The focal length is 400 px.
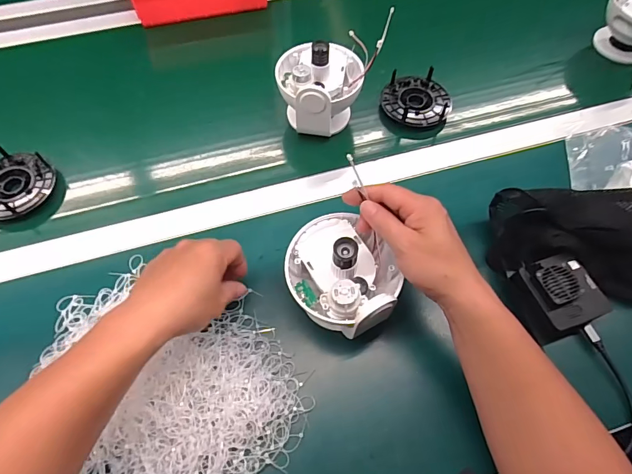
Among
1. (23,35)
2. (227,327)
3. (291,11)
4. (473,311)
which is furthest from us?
(291,11)

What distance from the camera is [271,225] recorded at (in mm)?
501

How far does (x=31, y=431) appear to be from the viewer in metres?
0.266

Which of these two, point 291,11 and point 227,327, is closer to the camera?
point 227,327

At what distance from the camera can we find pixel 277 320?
1.486ft

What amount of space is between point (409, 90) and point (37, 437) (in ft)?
1.915

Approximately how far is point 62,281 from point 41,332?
0.196ft

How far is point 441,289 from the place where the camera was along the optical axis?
1.138ft

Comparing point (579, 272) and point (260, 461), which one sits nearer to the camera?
point (260, 461)

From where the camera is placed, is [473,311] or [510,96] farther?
[510,96]

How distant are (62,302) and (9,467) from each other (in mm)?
235

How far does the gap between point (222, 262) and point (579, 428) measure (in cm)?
32.7

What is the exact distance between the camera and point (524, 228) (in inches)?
17.96

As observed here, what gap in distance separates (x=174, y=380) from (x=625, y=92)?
0.823 meters

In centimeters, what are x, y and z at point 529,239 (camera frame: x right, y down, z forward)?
(24.2, 0.3, 45.5)

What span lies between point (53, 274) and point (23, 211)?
10.2cm

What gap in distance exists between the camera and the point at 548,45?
2.273 ft

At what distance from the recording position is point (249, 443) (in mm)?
386

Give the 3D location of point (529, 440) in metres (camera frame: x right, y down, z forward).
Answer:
(0.177, 0.168, 0.331)

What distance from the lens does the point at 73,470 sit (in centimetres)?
30.1

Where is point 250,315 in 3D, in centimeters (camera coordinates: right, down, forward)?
(-7.4, 8.8, 45.2)

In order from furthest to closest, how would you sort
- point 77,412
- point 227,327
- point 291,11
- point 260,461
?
point 291,11 > point 227,327 > point 260,461 > point 77,412

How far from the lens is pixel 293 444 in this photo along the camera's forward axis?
1.286 ft
